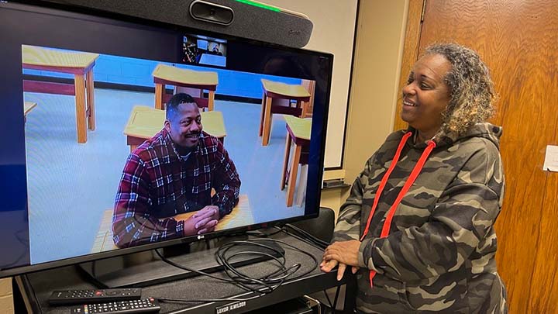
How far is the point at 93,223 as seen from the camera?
104 centimetres

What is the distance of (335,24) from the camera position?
7.34ft

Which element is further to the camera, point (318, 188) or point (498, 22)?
point (498, 22)

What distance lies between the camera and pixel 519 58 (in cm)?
188

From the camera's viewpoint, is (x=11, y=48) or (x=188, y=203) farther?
(x=188, y=203)

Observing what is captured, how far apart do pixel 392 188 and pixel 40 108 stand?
104cm

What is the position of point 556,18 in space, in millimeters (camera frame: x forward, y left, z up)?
(1778, -1246, 619)

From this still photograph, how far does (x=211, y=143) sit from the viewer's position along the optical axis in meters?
1.23

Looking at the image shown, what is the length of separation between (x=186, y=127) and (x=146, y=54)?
0.23 m

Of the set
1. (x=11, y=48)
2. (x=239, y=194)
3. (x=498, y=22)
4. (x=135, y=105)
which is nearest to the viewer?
(x=11, y=48)

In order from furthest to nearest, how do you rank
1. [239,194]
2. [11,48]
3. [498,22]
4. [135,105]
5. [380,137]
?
[380,137] → [498,22] → [239,194] → [135,105] → [11,48]

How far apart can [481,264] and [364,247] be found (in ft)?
1.25

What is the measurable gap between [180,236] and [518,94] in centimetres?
170

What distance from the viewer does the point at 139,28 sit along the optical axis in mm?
1026

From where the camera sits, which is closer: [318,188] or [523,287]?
[318,188]

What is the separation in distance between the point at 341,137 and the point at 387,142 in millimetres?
966

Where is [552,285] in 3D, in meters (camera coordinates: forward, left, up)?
(1.93, -1.33, -0.63)

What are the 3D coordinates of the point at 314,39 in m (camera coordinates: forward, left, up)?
(2.14, -0.19, 0.63)

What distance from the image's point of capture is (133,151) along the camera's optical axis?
3.55 feet

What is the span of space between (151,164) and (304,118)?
0.58m

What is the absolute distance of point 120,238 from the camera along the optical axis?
1100mm

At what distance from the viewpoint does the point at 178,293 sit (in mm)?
1097

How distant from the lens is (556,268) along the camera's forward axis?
1900 millimetres
